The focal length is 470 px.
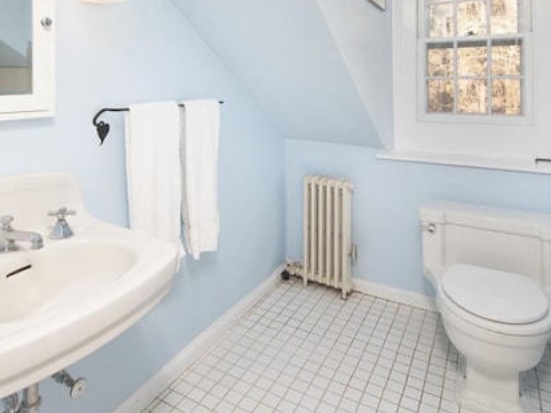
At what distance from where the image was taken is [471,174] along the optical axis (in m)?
2.44

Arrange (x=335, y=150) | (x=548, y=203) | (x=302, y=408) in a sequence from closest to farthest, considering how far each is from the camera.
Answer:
(x=302, y=408) → (x=548, y=203) → (x=335, y=150)

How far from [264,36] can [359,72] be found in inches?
19.5

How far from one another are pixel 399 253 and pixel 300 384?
1.02m

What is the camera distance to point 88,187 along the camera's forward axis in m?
1.51

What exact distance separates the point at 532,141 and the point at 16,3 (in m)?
2.37

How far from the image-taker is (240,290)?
99.8 inches

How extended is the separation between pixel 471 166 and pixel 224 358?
1.52 metres

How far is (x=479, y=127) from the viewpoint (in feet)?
8.43

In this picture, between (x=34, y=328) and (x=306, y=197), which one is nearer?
(x=34, y=328)

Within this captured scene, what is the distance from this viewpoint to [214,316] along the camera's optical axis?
2311 millimetres

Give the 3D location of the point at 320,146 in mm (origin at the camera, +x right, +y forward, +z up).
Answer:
(258, 2773, 357)

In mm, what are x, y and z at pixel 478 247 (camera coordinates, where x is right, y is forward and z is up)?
(918, 2247, -185)

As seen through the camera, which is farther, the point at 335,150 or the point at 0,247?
the point at 335,150

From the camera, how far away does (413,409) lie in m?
1.90

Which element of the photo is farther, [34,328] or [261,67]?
[261,67]

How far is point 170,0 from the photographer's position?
1744 mm

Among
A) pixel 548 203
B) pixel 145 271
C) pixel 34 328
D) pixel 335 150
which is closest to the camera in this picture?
pixel 34 328

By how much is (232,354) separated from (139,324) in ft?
1.86

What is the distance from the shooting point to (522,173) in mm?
2317

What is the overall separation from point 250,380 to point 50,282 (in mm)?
1083

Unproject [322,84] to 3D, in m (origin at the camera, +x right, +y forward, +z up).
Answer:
(0.21, 2.14, 0.56)

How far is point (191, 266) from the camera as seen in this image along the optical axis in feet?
6.90
